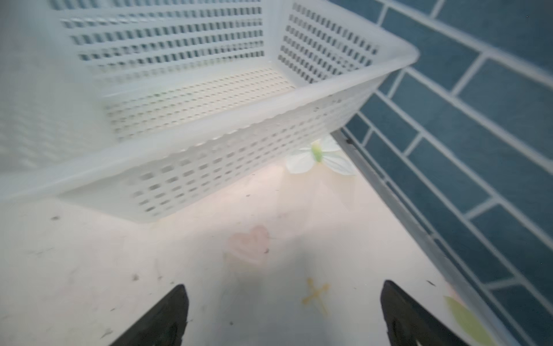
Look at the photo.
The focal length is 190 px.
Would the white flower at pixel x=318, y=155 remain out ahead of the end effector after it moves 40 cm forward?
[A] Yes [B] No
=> [B] No
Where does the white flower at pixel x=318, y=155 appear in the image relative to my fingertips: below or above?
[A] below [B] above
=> [B] above
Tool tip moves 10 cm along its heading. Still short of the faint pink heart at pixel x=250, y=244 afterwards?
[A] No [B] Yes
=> [A] No
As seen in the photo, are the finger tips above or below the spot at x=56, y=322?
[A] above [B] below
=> [A] above
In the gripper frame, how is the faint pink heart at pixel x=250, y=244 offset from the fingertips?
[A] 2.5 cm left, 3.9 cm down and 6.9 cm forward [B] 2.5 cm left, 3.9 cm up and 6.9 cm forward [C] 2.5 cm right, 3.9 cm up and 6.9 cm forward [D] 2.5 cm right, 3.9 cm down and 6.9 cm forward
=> [A] 2.5 cm left, 3.9 cm down and 6.9 cm forward
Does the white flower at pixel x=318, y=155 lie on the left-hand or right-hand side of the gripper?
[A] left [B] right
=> [B] right
